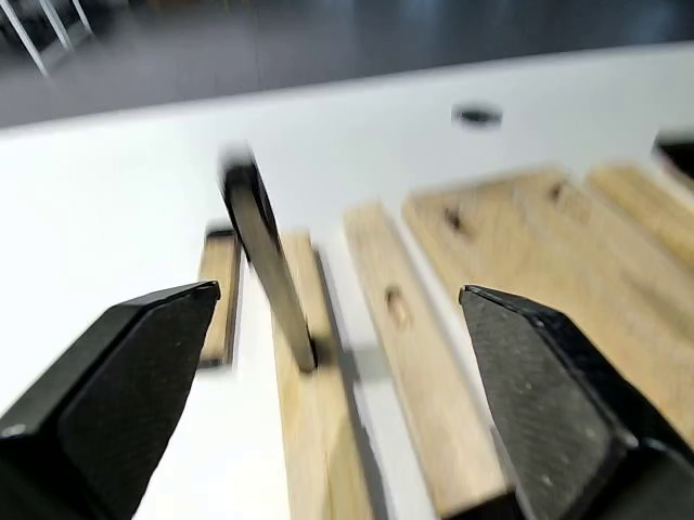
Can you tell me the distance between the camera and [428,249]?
0.821 feet

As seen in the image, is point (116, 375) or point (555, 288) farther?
point (555, 288)

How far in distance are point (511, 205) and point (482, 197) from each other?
2.3 cm

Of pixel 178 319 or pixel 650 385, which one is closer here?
pixel 178 319

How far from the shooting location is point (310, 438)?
161 mm

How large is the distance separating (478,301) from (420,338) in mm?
110

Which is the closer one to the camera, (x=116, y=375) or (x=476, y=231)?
(x=116, y=375)

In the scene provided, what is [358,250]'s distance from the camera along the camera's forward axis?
9.66 inches

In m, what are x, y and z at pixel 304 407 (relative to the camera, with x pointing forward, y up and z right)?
(0.169, -0.067, -0.023)

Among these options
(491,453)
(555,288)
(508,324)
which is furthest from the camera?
(555,288)

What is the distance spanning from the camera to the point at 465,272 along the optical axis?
0.223m

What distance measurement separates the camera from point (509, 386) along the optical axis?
2.92 inches

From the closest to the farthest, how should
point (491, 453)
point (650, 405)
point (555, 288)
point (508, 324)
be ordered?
point (650, 405) < point (508, 324) < point (491, 453) < point (555, 288)

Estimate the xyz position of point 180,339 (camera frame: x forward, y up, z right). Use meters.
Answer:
(0.081, -0.015, -0.041)

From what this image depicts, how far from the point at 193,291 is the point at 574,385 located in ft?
0.284

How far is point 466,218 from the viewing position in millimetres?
261

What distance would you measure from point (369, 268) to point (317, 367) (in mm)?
83

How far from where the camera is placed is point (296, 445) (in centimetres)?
16.0

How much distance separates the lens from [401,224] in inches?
11.49

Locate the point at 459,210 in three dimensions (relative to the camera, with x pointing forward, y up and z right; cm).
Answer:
(26.7, 5.5, 9.1)

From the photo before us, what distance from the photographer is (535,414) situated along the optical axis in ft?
0.213

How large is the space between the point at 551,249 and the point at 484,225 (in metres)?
0.048

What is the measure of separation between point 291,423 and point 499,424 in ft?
0.374
